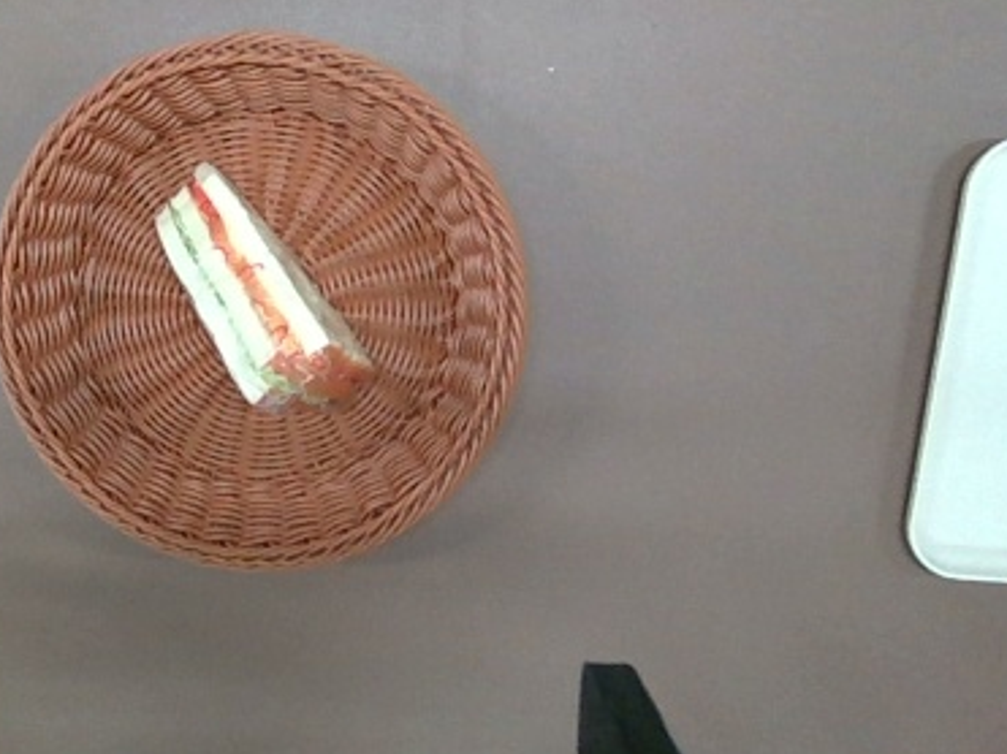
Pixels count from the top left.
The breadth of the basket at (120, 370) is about 29.1 cm.
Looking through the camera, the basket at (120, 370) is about 62.0 cm away.
